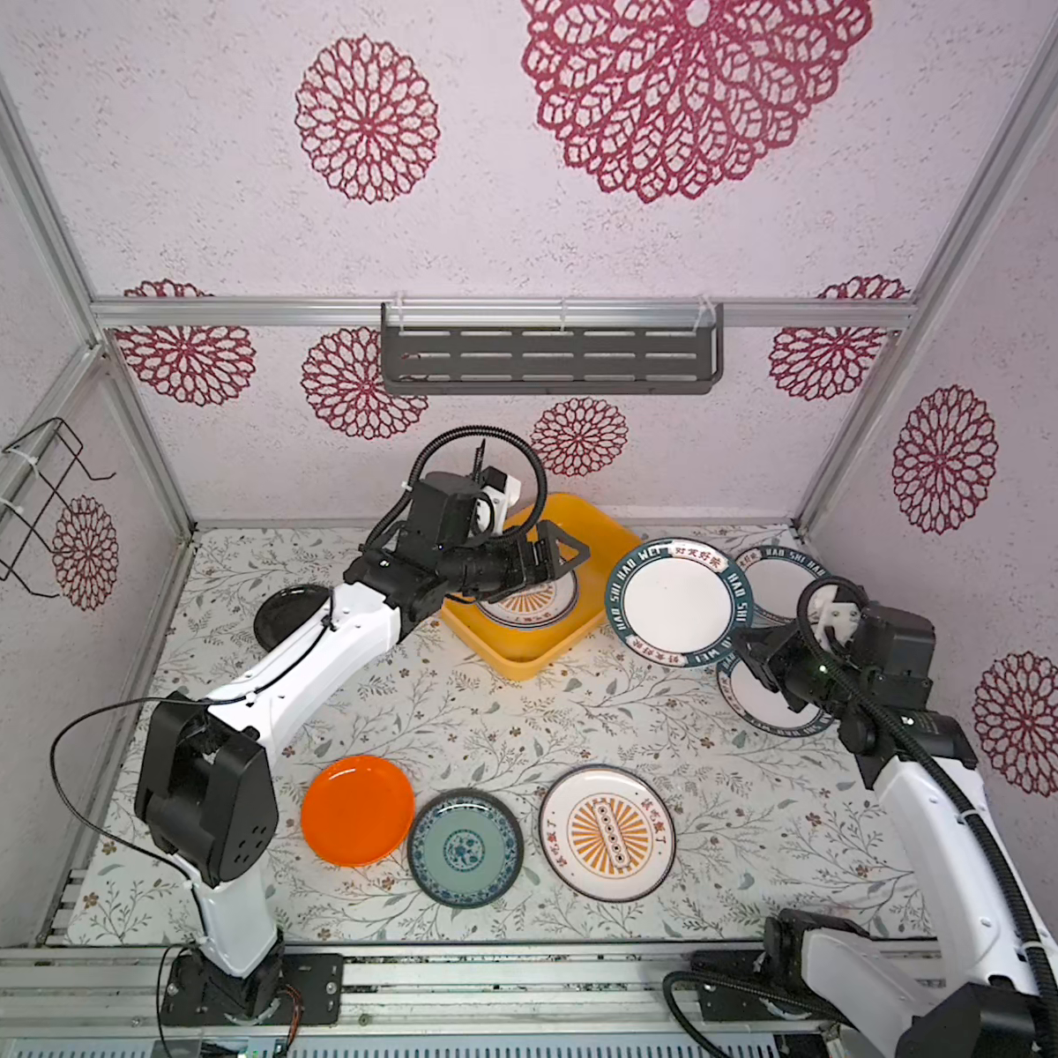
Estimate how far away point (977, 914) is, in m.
0.44
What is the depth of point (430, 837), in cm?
86.6
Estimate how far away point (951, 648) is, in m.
0.92
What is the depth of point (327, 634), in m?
0.55
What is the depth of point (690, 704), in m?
1.00
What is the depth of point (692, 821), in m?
0.89
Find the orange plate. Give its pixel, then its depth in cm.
(356, 810), 87.5 cm
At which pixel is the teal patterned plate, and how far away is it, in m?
(465, 846), 0.859 m
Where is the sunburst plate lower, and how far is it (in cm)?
(604, 832), 86.9 cm
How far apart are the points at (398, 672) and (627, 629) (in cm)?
38.4
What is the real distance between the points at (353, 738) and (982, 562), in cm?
89.5
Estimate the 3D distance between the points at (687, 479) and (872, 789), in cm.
76.7
